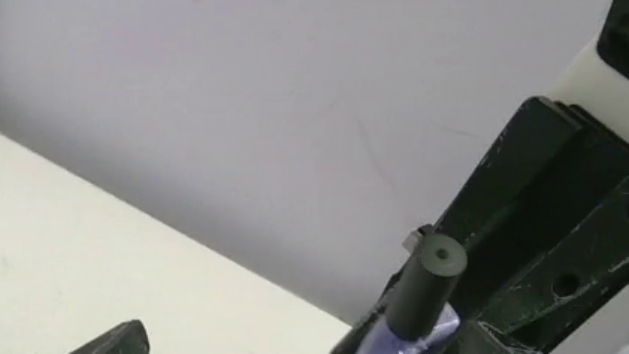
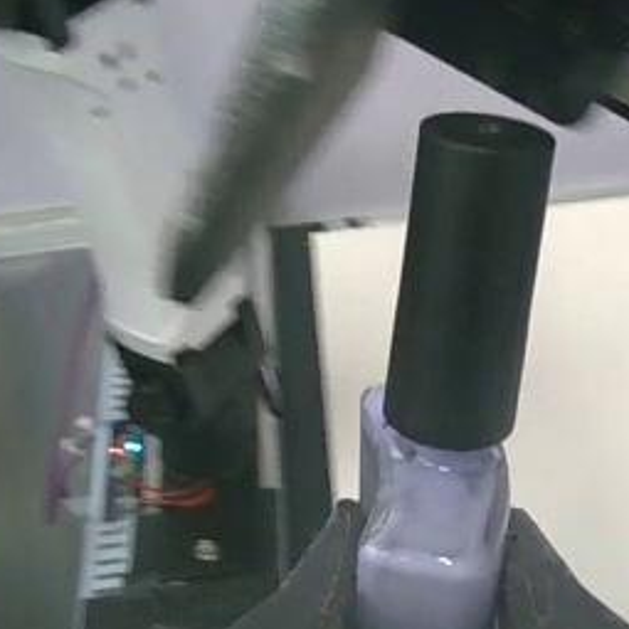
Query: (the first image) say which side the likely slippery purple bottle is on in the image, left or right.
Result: right
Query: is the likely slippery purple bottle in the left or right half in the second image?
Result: right
